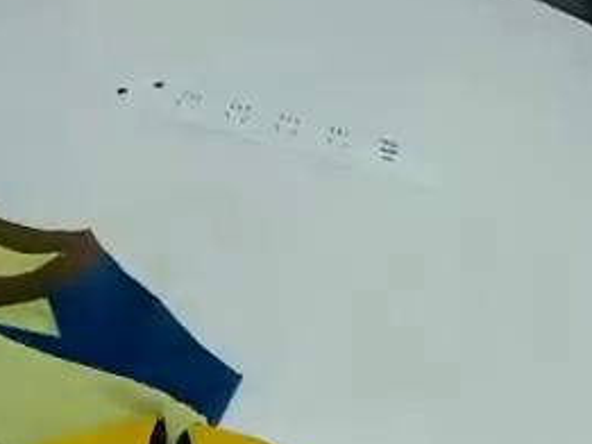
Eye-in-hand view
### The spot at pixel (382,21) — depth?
Somewhere near 21.5 inches.

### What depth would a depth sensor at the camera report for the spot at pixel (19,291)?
Looks like 9.4 inches.

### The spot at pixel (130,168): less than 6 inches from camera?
No.

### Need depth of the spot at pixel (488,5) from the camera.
It's 26.5 inches away.

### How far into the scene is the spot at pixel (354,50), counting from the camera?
19.0 inches from the camera.

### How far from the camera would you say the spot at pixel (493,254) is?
Close to 13.1 inches.

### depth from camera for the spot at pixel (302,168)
That's 13.8 inches.

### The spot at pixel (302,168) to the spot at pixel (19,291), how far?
The distance is about 8.4 inches.

